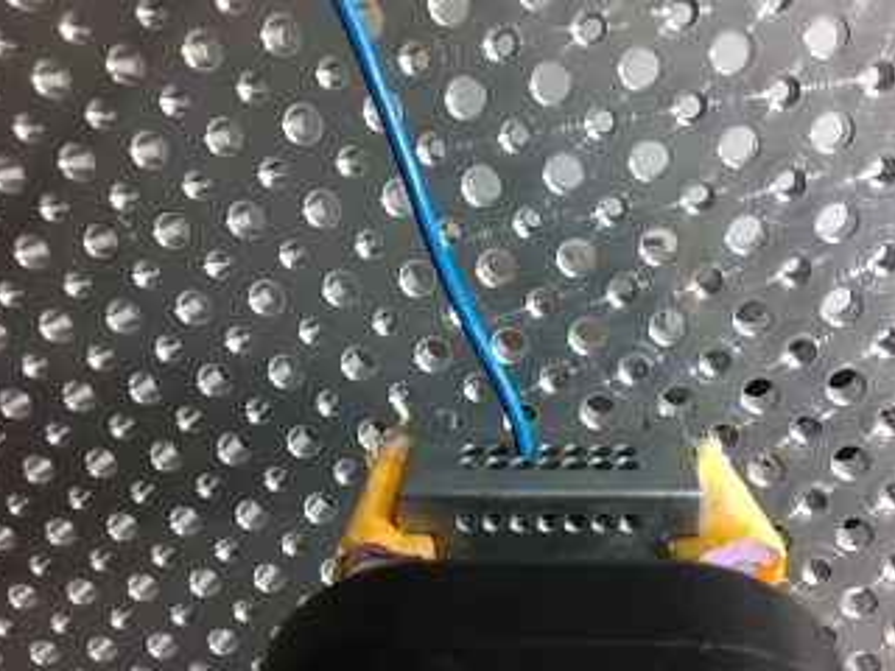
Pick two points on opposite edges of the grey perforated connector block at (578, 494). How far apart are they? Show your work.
Real size ≈ 4.0 cm
Edge pixels: (401, 494), (700, 494)
Apparent size = 700 - 401 = 299 px
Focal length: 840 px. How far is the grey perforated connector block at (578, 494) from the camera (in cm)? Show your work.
Depth = focal length × real size / apparent size = 840 × 4.0 / 299 = 11.2 cm
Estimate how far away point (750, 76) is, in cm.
18.6
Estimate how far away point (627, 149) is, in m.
0.194
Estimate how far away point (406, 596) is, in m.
0.080
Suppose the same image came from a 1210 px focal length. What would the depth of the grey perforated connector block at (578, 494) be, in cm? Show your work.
Depth = focal length × real size / apparent size = 1210 × 4.0 / 299 = 16.2 cm
